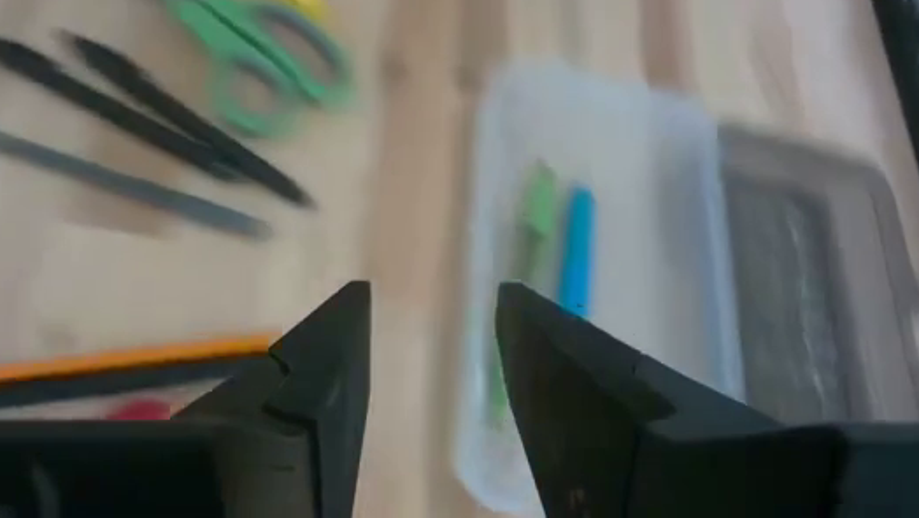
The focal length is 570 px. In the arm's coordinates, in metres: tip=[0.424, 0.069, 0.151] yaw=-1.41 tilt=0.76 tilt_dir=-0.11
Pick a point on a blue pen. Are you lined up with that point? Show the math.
Blue pen: at (576, 244)
Where the gripper would land, going straight down: (314, 373)
Error right in the picture ≈ 0.130 m
Error up in the picture ≈ 0.066 m
Picture right, in the arm's axes = (cos(yaw), sin(yaw)) = (cos(-1.41), sin(-1.41)) = (0.160, -0.987)
Picture up, in the arm's axes = (-sin(yaw), cos(yaw)) = (0.987, 0.160)
Move = error right × picture right + error up × picture up = 0.130 × (0.160, -0.987) + 0.066 × (0.987, 0.160) = (0.086, -0.118) m
Target = tip + move = (0.424, 0.069) + (0.086, -0.118) = (0.510, -0.049) m
Distance to move = √(0.086² + (-0.118)²) = 0.146 m
Lined up (within 0.02 m)? 0.146 ≥ 0.02, so no
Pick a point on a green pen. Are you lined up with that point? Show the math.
Green pen: at (535, 211)
Where the gripper would land, going straight down: (314, 373)
Error right in the picture ≈ 0.112 m
Error up in the picture ≈ 0.085 m
Picture right, in the arm's axes = (cos(yaw), sin(yaw)) = (cos(-1.41), sin(-1.41)) = (0.160, -0.987)
Picture up, in the arm's axes = (-sin(yaw), cos(yaw)) = (0.987, 0.160)
Move = error right × picture right + error up × picture up = 0.112 × (0.160, -0.987) + 0.085 × (0.987, 0.160) = (0.102, -0.097) m
Target = tip + move = (0.424, 0.069) + (0.102, -0.097) = (0.526, -0.028) m
Distance to move = √(0.102² + (-0.097)²) = 0.141 m
Lined up (within 0.02 m)? 0.141 ≥ 0.02, so no
